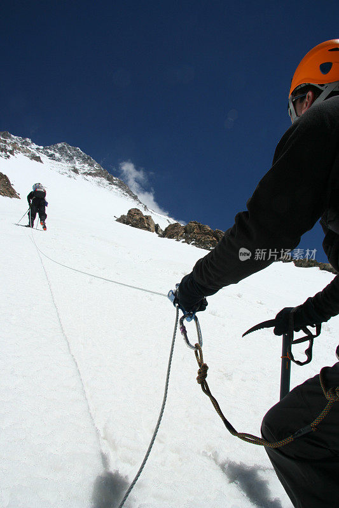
Along the viewing direction, how far away is the ice axe shaft at pixel 285,367? Reply in plain English.
Answer:
Approximately 0.914 metres.
The ice axe at pixel 289,348: how wide? Reply in plain English.
Answer:
Around 0.263 metres, I'd say.
Checking: how far is the ice axe shaft at pixel 285,367 from the carabiner at pixel 185,331? Reply in plain English.
Answer:
That's roughly 0.317 metres.
I'm about to grab the ice axe shaft at pixel 285,367. How wide is it? Reply in plain English.
Answer:
Maybe 0.027 metres.
What would the carabiner at pixel 185,331 measure tip to tip? Reply in plain English.
Answer:
I'd put the carabiner at pixel 185,331 at 0.114 metres.
